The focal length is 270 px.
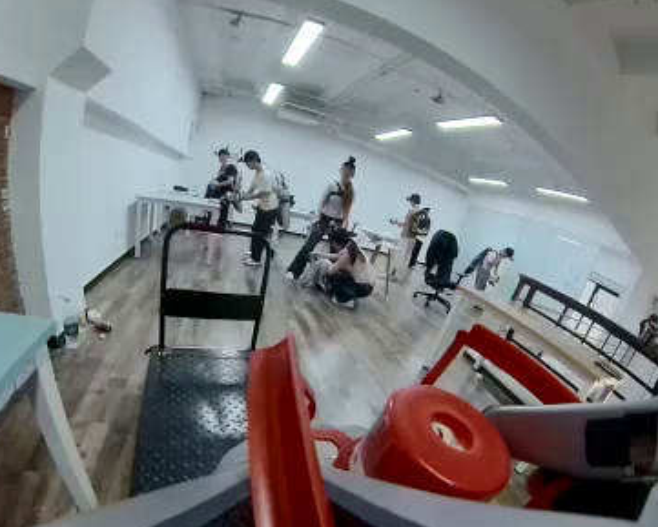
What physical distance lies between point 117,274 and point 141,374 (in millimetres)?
1622

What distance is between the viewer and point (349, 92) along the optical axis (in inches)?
209.19

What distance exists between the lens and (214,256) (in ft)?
11.83

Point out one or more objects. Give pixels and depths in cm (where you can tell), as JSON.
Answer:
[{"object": "cap", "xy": [436, 445]}, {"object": "red handle strip", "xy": [285, 485], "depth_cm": 5.8}]

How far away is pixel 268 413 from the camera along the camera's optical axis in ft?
0.27

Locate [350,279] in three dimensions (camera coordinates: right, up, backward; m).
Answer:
(0.233, -0.170, -2.952)

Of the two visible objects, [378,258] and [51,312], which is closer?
[51,312]

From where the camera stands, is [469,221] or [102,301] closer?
[102,301]

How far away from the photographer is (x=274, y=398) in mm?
86

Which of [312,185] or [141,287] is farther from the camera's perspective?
[312,185]

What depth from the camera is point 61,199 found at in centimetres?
106.8

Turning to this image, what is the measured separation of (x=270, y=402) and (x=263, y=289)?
4.142 feet

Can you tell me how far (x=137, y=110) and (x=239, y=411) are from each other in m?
2.96

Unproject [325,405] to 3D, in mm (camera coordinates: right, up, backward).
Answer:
(-1, -788, -1398)

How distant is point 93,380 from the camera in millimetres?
970

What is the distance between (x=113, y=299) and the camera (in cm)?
176.6

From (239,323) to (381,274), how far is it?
2.64 m

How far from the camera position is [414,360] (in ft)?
7.46
